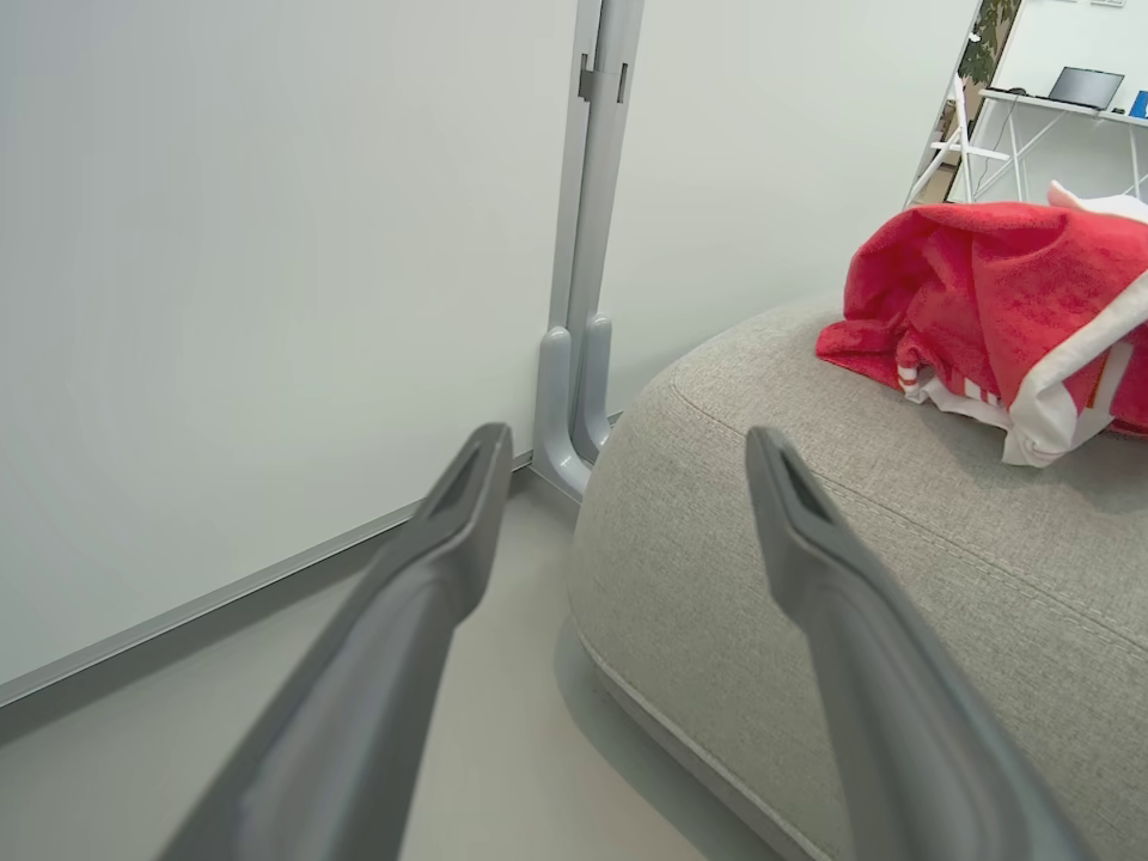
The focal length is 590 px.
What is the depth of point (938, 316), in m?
0.306
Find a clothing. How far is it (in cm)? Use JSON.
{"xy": [1070, 318], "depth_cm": 25.0}
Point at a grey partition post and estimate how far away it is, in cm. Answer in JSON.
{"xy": [576, 344], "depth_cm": 68.6}
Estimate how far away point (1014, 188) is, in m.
3.472
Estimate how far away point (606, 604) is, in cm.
40.8
